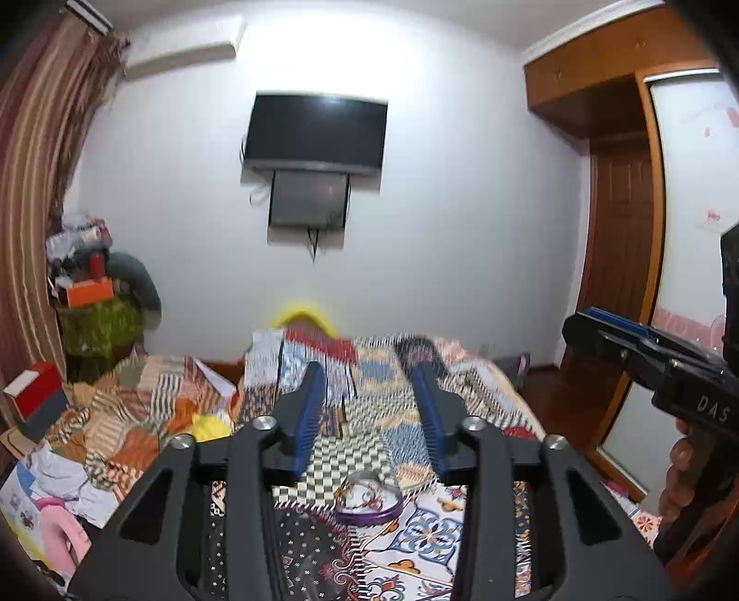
1. Which one is more in the foreground, pixel (532, 455) or pixel (173, 184)?
[A] pixel (532, 455)
[B] pixel (173, 184)
A
2. What's the extra depth of pixel (544, 109) beyond pixel (253, 470)?
[A] 133.4 centimeters
[B] 73.9 centimeters
A
3. What depth would a depth sensor at the camera report for pixel (472, 393)?
[A] 123.2 centimeters
[B] 196.1 centimeters
[C] 77.4 centimeters
[D] 312.3 centimeters
C
